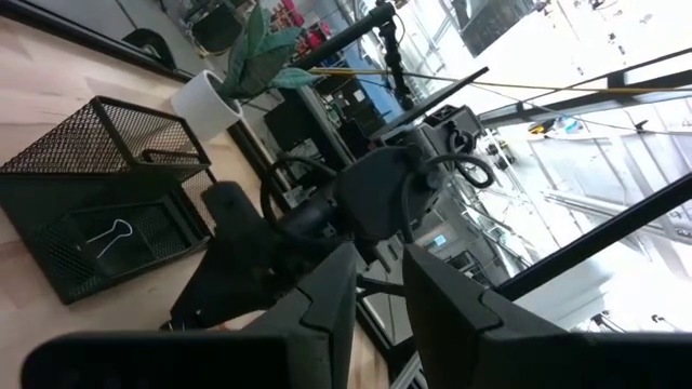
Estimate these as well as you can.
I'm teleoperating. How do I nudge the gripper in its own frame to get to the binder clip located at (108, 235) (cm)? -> 21 centimeters left, then 7 centimeters down, then 16 centimeters forward
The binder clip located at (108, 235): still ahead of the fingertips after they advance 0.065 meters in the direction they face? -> yes
